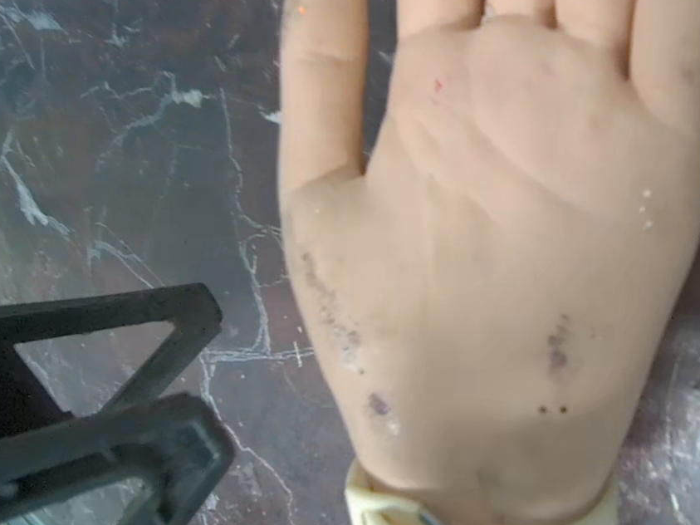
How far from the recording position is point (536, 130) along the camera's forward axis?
92 millimetres

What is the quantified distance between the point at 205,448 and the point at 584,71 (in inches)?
3.81

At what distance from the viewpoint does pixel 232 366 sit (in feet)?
0.829

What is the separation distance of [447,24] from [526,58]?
0.019 meters

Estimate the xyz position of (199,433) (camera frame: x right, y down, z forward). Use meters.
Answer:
(-0.027, 0.030, 0.117)

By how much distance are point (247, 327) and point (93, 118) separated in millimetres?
130

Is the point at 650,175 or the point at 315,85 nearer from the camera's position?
the point at 650,175

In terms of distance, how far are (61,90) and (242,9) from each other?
15.6 centimetres

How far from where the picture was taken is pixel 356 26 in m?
0.121

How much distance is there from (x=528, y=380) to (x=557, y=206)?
0.029 meters

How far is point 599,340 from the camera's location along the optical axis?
0.091 metres

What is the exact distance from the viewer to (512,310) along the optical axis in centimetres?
9.6

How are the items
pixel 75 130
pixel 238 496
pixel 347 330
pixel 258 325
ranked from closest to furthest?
pixel 347 330, pixel 258 325, pixel 238 496, pixel 75 130

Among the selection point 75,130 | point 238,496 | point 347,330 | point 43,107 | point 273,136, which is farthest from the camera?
point 43,107

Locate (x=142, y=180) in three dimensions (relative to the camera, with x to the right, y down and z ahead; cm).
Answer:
(-8.8, -3.4, 27.2)

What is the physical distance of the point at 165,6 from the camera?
0.228 m

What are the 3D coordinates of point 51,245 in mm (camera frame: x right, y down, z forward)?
(-167, -10, 369)

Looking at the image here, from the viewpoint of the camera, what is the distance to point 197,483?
11.8cm

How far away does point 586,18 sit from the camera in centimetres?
9.0

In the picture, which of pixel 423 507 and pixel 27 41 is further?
pixel 27 41

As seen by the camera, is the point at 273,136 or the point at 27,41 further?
the point at 27,41

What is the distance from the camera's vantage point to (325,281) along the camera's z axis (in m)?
0.114

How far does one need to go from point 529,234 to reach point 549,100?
0.072 feet
